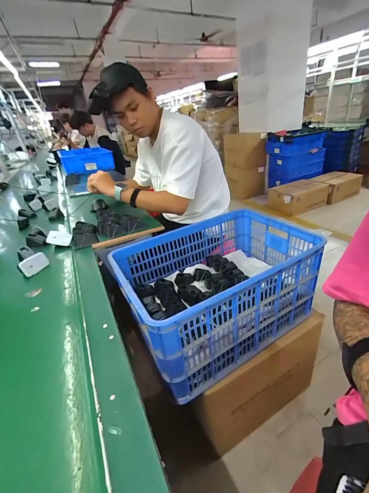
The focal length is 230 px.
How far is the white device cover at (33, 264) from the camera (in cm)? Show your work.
Edge pixels: (21, 272), (46, 256)
Actual span ≈ 8.2 cm
Apparent span = √((46 - 21)² + (272 - 256)²) = 30 px
Distance = focal length × actual span / apparent span = 230 × 8.2 / 30 = 62.9 cm
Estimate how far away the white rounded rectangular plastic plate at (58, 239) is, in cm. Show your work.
Edge pixels: (46, 236), (71, 240)
Actual span ≈ 8.2 cm
Apparent span = √((71 - 46)² + (240 - 236)²) = 25 px
Distance = focal length × actual span / apparent span = 230 × 8.2 / 25 = 75.4 cm
